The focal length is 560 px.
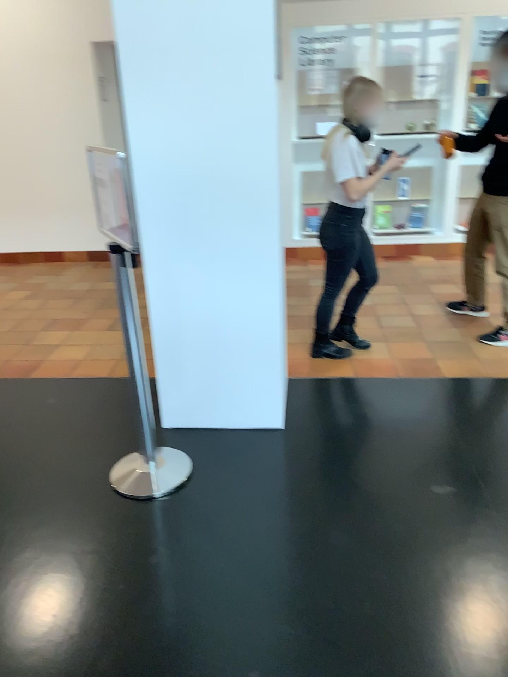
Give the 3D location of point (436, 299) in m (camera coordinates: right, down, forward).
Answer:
(1.47, -0.26, 4.51)

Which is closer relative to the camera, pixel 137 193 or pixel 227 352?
pixel 137 193

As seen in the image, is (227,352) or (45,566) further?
(227,352)

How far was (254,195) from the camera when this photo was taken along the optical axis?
7.74ft

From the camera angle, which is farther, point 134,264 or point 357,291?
point 357,291

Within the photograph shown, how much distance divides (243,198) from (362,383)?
1.39 metres

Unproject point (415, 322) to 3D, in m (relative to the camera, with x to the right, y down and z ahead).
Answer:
(1.17, -0.06, 4.03)

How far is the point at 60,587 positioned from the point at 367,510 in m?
1.16

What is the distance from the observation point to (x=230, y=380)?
2701mm

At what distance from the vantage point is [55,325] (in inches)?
170

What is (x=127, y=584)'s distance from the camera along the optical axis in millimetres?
1904

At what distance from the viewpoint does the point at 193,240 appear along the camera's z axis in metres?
2.46

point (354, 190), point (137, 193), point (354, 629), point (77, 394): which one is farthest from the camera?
point (77, 394)

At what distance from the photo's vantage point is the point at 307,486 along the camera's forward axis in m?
2.36

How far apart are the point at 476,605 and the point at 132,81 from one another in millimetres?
2255

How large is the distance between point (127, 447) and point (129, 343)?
2.25ft

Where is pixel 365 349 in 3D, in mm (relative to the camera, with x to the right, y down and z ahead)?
(723, 116, 3621)

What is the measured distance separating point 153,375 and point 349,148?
1535mm

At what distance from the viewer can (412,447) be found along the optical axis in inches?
103

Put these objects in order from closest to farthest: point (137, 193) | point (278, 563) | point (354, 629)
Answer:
point (354, 629) → point (278, 563) → point (137, 193)

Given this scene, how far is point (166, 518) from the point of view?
2.20 m

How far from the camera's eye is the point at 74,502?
7.62 feet

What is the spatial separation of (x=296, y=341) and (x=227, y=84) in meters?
1.96
